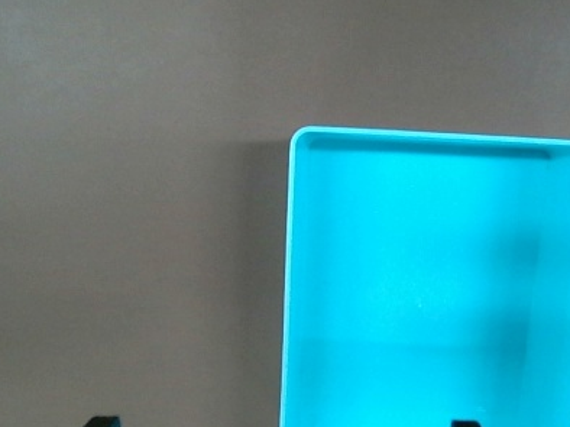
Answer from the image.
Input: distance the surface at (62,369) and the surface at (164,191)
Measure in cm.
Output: 20.0 centimetres
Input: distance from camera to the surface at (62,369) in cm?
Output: 54.4 centimetres
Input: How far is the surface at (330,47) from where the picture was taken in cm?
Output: 48.2 centimetres
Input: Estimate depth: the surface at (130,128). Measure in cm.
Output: 50.5 centimetres
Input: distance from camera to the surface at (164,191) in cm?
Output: 51.1 centimetres
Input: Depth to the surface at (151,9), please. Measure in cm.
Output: 48.9 centimetres
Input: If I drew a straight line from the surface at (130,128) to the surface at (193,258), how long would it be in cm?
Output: 12.7 centimetres
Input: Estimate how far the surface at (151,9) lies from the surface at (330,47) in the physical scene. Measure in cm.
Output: 15.6 centimetres
